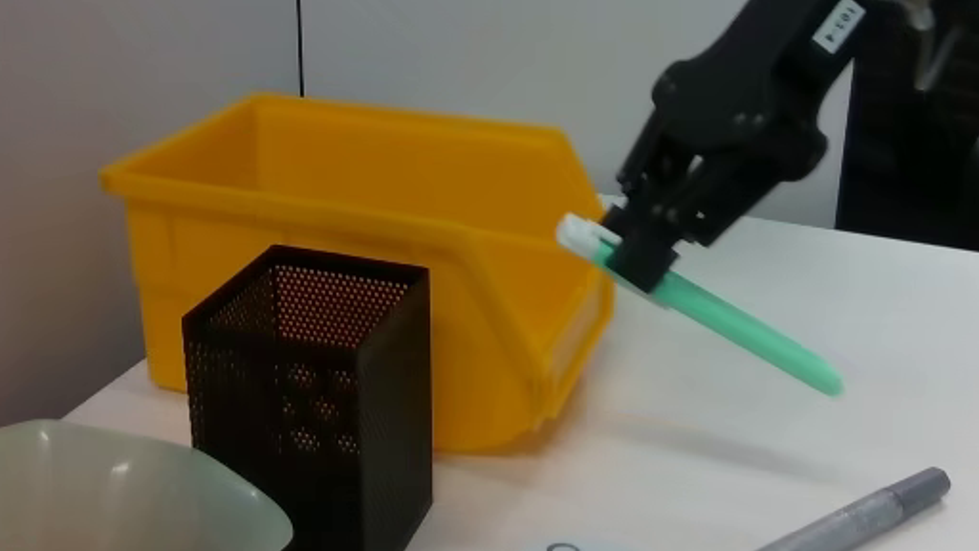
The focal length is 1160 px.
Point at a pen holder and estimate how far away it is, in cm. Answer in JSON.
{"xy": [308, 349], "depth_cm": 40.4}
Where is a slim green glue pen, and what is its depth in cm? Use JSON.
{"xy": [717, 310], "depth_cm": 45.2}
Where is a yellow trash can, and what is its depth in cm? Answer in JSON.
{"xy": [461, 199], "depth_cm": 61.5}
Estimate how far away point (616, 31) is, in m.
0.822
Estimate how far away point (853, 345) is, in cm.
62.6
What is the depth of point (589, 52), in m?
0.832
